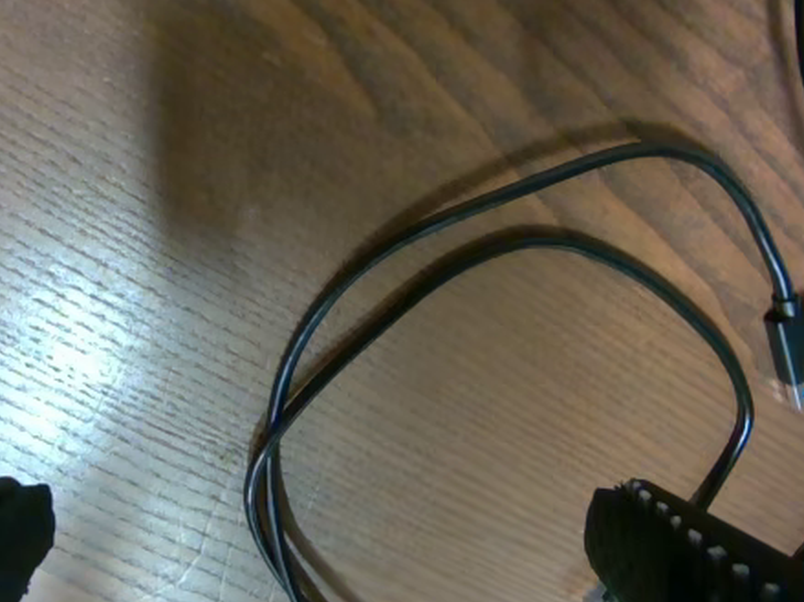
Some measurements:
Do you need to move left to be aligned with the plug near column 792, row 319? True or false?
false
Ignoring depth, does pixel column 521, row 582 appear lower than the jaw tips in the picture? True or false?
true
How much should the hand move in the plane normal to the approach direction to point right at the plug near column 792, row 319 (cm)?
16.0 cm to the right, 2.0 cm down
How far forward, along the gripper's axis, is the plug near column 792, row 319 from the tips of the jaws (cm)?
10.7 cm
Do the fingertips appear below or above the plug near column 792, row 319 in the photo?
below
